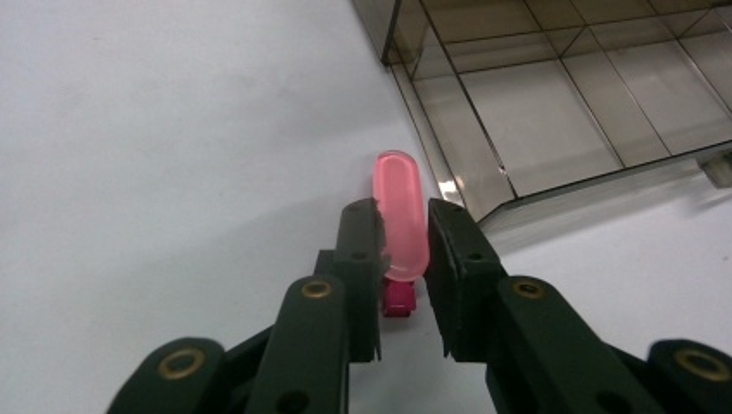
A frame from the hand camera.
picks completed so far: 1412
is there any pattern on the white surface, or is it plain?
it's plain white with no pattern, just some soft shadows.
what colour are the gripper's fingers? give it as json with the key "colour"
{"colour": "black"}
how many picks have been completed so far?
1412 picks
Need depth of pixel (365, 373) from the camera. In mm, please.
106
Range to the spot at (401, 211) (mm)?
95
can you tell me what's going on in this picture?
a dark two-fingered gripper is positioned around a small pink object on a white surface, next to a clear smoky plastic tray with compartments.
